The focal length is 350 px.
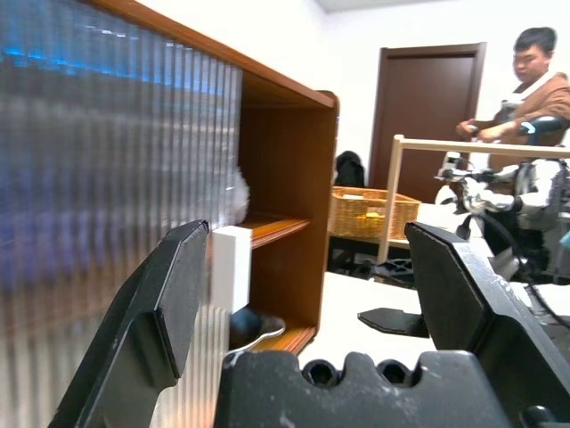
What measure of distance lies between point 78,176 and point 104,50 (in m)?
0.072

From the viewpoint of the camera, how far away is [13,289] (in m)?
0.162

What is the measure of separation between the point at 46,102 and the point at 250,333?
332mm

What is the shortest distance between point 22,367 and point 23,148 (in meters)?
0.109

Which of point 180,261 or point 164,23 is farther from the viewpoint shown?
point 164,23

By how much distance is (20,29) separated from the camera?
0.506ft

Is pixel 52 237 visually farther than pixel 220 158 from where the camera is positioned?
No

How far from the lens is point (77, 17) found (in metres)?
0.175

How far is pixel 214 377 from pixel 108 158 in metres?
0.212

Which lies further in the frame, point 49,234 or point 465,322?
point 49,234

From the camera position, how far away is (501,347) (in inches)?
2.75

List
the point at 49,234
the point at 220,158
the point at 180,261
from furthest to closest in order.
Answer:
the point at 220,158 → the point at 49,234 → the point at 180,261

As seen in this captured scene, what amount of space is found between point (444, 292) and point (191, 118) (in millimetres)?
221

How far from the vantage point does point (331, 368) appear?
0.061 meters

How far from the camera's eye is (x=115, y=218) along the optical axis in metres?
0.206

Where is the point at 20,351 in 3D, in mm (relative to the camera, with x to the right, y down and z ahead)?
(-131, 68, 168)

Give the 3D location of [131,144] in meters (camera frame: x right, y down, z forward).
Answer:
(-0.094, -0.043, 0.211)

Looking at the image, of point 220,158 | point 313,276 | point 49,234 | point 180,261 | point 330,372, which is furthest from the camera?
point 313,276

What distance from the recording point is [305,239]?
1.618ft

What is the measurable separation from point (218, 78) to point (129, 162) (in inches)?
4.27

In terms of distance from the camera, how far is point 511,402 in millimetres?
68

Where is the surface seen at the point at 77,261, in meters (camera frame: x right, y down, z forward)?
(-0.113, 0.026, 0.188)

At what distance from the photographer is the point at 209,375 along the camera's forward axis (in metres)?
0.301
